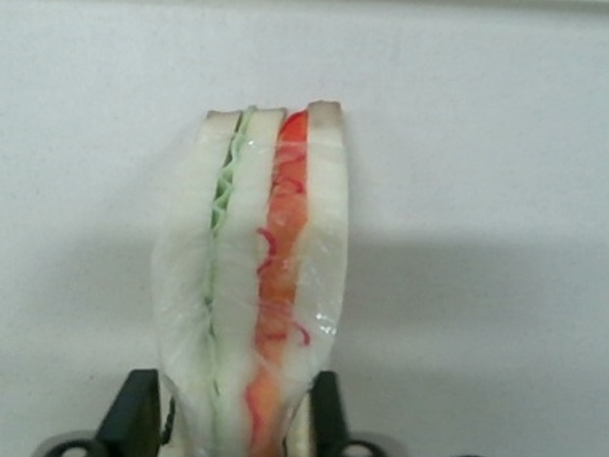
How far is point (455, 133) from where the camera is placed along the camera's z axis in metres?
0.217

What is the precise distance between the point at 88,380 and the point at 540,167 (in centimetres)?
17.5

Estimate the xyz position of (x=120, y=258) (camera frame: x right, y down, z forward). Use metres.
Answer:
(-0.063, 0.010, 0.211)

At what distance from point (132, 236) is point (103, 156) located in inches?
1.14

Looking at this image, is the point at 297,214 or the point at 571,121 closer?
the point at 297,214

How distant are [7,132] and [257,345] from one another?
0.383ft

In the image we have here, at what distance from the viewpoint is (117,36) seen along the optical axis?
0.666 ft

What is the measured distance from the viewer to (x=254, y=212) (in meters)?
0.169

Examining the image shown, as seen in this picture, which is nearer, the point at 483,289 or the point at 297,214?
the point at 297,214

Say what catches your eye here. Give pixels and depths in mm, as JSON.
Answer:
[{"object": "sandwich", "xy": [254, 292], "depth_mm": 161}]

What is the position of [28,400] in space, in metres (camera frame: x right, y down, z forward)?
(-0.096, 0.059, 0.214)

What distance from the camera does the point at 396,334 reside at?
223 mm

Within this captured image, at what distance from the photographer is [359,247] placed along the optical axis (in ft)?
0.715

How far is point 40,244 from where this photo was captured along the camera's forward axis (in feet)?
0.683

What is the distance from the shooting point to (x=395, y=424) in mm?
226

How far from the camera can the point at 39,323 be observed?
8.31 inches

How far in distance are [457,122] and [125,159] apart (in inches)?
4.52

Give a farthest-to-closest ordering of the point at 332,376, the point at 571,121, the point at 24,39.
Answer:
the point at 571,121 → the point at 24,39 → the point at 332,376
